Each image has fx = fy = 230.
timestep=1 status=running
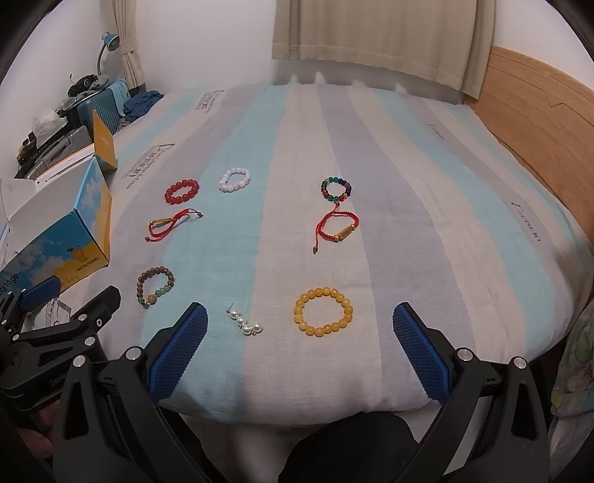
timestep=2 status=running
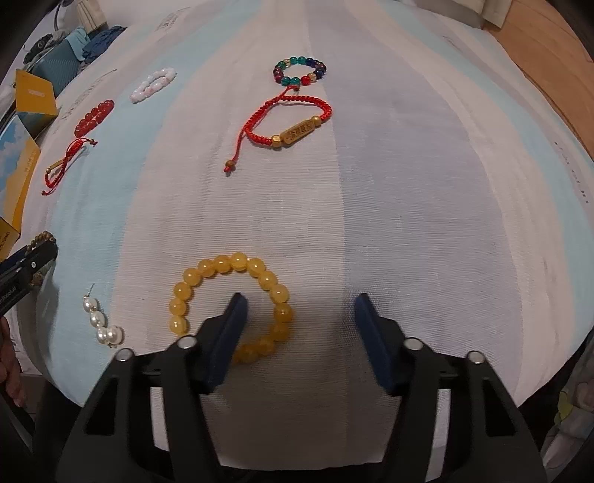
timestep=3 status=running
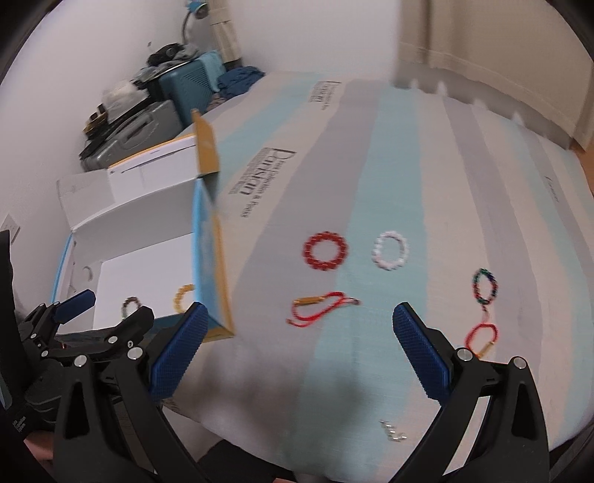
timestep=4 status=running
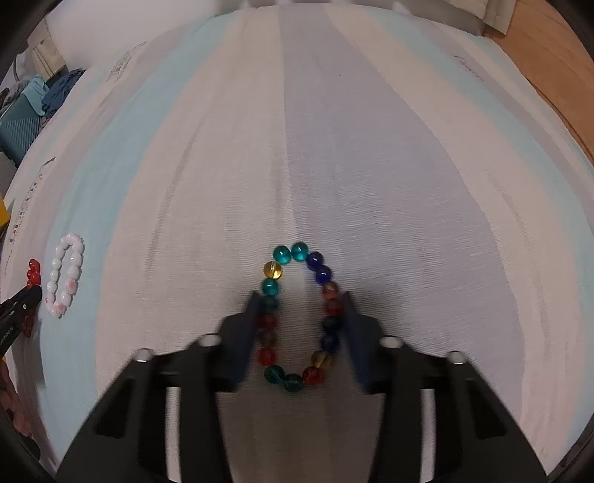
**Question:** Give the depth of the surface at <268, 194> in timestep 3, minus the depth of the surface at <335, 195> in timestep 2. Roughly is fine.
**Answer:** 345 mm

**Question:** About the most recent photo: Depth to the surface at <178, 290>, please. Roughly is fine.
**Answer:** 117 mm

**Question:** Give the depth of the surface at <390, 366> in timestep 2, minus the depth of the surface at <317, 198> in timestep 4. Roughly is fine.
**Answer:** -80 mm

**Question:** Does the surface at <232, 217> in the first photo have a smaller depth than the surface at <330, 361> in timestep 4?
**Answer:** No

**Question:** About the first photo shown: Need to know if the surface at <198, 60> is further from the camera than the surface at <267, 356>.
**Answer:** Yes

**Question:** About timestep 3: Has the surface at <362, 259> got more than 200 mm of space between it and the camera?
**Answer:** Yes

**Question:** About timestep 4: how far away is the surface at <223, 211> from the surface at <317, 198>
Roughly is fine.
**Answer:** 61 mm

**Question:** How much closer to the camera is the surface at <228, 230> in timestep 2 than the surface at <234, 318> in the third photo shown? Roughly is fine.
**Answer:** 196 mm

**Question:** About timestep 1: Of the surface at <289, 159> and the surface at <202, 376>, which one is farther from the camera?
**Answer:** The surface at <289, 159>

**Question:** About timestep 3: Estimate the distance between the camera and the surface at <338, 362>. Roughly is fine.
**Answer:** 278 mm

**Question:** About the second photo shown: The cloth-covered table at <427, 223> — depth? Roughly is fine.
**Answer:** 132 mm

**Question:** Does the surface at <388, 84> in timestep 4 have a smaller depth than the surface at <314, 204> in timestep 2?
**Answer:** No

